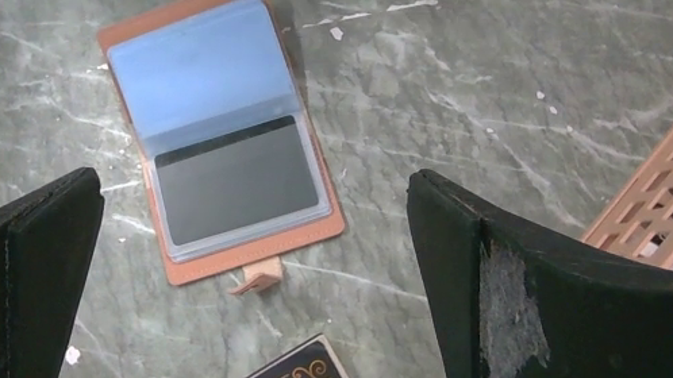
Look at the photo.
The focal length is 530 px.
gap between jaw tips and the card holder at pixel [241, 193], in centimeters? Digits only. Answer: 16.0
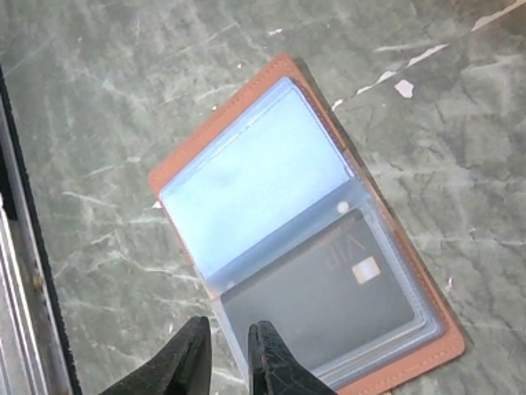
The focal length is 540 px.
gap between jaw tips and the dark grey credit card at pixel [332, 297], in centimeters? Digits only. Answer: 10.0
